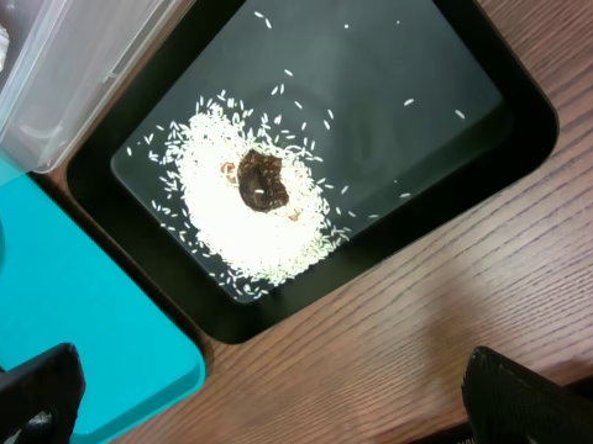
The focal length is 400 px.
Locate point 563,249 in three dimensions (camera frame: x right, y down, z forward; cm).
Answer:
(17.5, 1.8, 27.2)

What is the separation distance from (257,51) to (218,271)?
0.578ft

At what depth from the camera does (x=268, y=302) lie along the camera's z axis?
332 millimetres

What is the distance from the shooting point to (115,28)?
241 millimetres

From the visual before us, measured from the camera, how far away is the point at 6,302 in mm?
413

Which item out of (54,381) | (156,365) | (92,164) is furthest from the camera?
(156,365)

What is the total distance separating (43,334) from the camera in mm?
421

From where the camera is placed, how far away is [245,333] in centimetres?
31.9

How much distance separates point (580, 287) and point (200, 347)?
1.016 feet

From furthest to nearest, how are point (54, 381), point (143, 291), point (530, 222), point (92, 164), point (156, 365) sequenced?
point (156, 365) > point (143, 291) > point (92, 164) > point (530, 222) > point (54, 381)

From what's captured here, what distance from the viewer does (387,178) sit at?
0.892 feet

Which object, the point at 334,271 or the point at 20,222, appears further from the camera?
the point at 20,222

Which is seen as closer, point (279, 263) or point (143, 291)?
point (279, 263)

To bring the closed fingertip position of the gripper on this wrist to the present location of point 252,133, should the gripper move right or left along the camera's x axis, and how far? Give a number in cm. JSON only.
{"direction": "left", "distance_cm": 2.4}

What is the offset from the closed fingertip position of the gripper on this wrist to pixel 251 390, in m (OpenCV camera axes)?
(-0.038, 0.131, 0.297)

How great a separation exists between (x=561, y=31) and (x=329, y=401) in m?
0.330

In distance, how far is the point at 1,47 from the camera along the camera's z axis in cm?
26.3

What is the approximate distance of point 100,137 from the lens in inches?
10.79

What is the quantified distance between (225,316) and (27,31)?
261 millimetres

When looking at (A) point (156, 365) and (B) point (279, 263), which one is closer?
(B) point (279, 263)

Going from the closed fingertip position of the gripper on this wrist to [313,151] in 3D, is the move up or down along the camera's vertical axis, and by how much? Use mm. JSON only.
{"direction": "up", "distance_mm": 83}

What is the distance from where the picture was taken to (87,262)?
0.362 meters

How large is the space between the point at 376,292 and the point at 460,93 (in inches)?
6.09

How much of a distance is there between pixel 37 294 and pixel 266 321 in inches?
10.02

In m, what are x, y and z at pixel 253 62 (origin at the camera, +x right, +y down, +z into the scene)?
(-0.028, -0.103, 0.257)

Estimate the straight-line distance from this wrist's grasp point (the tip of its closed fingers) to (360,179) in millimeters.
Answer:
198

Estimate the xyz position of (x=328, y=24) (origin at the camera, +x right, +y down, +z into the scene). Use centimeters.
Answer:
(1.9, -11.9, 24.0)
